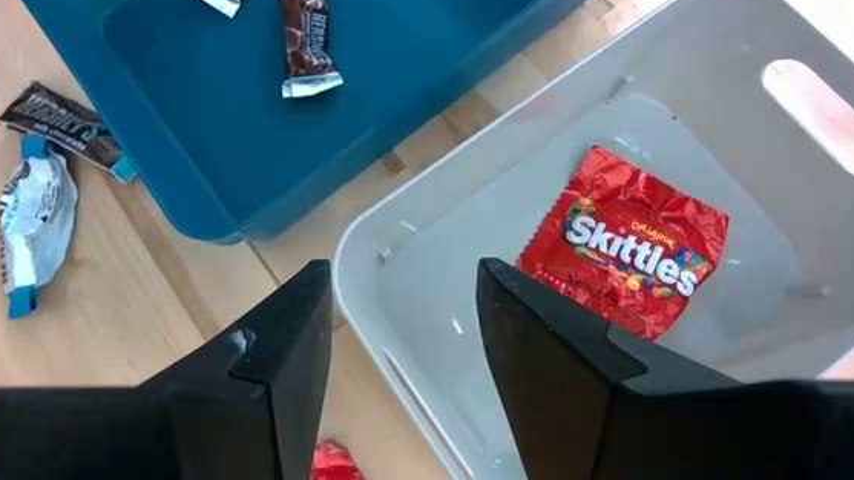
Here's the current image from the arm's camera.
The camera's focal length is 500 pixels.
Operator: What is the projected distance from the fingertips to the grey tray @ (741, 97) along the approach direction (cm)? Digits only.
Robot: 12
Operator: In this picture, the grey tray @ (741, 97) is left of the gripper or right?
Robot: right
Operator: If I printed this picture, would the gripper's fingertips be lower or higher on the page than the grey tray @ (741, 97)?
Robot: lower
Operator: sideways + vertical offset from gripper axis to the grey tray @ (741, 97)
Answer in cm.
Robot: right by 15 and up by 2
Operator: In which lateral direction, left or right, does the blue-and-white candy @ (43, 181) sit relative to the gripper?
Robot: left
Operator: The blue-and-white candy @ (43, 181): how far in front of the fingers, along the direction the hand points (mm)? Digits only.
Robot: 144
